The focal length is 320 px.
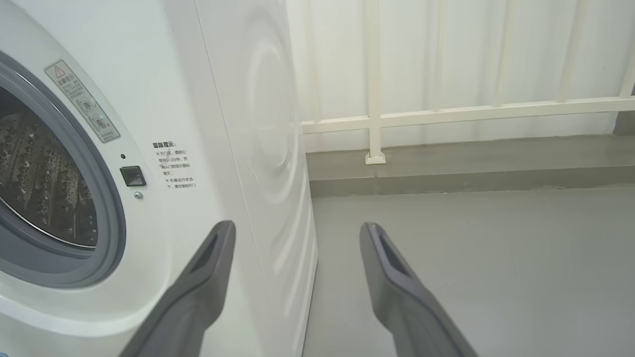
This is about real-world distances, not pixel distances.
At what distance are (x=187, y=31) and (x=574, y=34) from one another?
1.186 m

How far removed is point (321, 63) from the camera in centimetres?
117.9

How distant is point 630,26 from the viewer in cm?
101.8

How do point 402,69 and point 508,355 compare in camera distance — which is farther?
point 402,69

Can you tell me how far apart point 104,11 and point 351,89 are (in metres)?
1.031

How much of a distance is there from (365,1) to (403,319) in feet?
3.727

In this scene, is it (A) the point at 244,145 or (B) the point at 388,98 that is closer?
(A) the point at 244,145

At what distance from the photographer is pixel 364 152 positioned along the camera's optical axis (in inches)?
52.34

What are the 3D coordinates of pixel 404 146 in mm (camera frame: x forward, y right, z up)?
(1367, 354, 130)

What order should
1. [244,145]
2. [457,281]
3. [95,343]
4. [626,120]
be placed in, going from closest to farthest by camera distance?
1. [244,145]
2. [95,343]
3. [457,281]
4. [626,120]

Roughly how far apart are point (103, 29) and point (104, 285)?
1.100 feet

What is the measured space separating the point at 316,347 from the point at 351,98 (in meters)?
0.881

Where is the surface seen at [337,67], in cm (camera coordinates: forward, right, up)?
(117.9, 6.6, 39.6)

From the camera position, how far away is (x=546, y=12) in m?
1.024

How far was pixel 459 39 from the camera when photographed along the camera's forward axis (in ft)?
3.612

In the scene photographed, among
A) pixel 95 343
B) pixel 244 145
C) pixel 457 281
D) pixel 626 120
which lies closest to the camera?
pixel 244 145

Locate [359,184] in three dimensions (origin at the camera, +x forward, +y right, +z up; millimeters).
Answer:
(1165, 148, -23)

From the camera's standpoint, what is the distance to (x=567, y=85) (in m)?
1.070

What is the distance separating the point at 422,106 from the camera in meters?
1.214

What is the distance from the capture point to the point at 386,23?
1113 millimetres

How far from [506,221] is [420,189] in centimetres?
28.1

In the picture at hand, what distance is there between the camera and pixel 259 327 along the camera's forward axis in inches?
14.74

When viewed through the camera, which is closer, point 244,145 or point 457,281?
point 244,145
